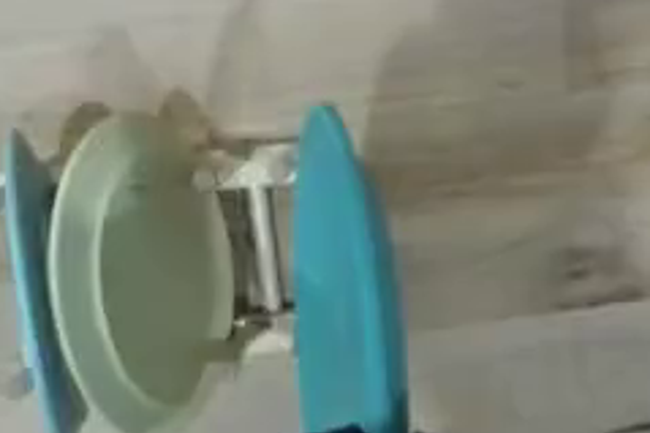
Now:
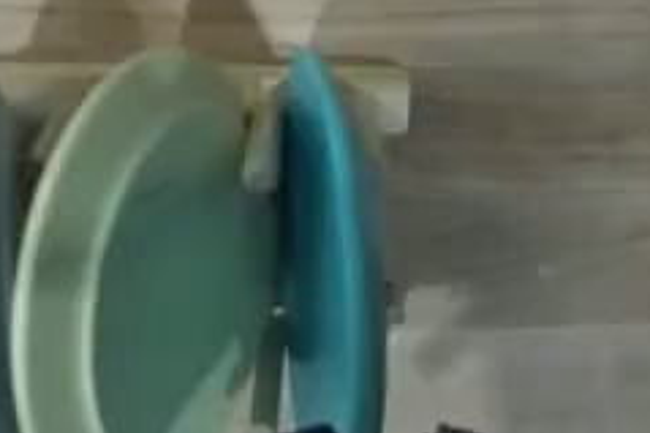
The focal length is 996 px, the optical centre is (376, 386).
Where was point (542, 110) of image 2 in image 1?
[418, 163]
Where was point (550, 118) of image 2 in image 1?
[424, 168]
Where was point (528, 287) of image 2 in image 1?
[432, 297]
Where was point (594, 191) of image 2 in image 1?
[466, 218]
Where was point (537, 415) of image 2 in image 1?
[458, 403]
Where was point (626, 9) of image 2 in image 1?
[462, 88]
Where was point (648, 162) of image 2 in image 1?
[500, 192]
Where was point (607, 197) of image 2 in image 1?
[477, 222]
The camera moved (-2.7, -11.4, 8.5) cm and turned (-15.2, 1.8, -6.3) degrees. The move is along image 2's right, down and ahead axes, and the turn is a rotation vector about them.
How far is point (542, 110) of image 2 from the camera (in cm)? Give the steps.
Match in image 1: (418, 163)
Lens distortion: small
Corrected for the turn = (418, 163) rotated by (15.2, -1.8, 6.3) degrees = (431, -133)
Disparity in y = -133 - 110 = -243 px
Pixels from centre = -133 - 386 = -519 px
Depth = (focal length * move down - pixels from centre * move ahead) / disparity = (996 * (-11.4) - (-519) * 8.5) / (-243) = (-11354.4 - (-4411.5)) / (-243) = -6942.9 / (-243) = 28.6 cm
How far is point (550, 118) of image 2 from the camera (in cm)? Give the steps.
Match in image 1: (424, 168)
Lens distortion: small
Corrected for the turn = (424, 168) rotated by (15.2, -1.8, 6.3) degrees = (437, -127)
Disparity in y = -127 - 118 = -245 px
Pixels from centre = -127 - 386 = -513 px
Depth = (focal length * move down - pixels from centre * move ahead) / disparity = (996 * (-11.4) - (-513) * 8.5) / (-245) = (-11354.4 - (-4360.5)) / (-245) = -6993.9 / (-245) = 28.5 cm
